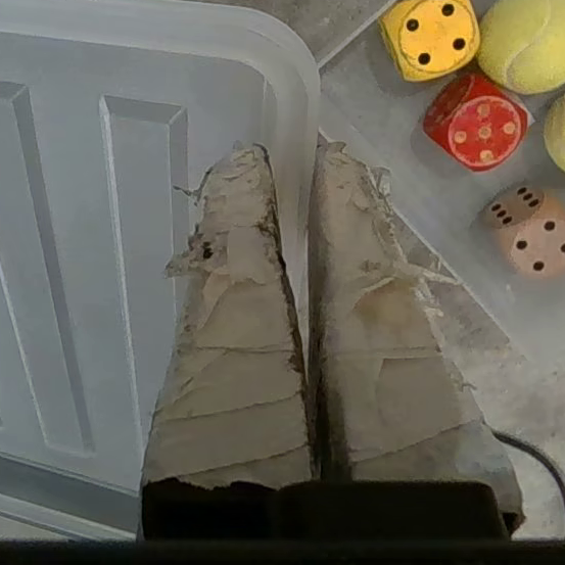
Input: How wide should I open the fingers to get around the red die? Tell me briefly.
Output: Roughly 5.7 centimetres.
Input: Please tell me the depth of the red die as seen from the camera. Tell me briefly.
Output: About 39.7 centimetres.
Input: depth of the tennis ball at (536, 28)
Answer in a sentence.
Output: The camera is 36.9 centimetres from the tennis ball at (536, 28).
